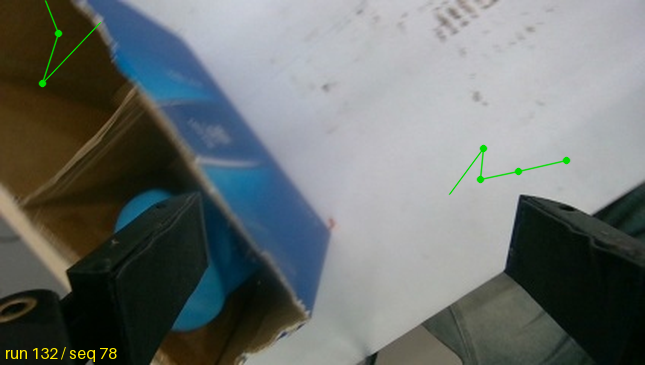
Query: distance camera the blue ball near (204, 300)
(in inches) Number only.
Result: 7.5
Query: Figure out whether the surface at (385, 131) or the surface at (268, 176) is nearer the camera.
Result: surface at (268, 176)
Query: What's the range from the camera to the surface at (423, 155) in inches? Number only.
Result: 12.8
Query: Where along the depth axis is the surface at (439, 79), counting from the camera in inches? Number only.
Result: 12.3
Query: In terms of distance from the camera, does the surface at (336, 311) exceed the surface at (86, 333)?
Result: yes
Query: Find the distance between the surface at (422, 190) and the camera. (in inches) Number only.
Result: 13.0
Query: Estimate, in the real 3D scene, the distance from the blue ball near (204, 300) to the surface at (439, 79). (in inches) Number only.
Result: 10.8
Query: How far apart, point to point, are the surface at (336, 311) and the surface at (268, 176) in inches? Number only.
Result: 6.8
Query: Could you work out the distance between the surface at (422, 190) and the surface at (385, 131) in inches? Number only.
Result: 2.7
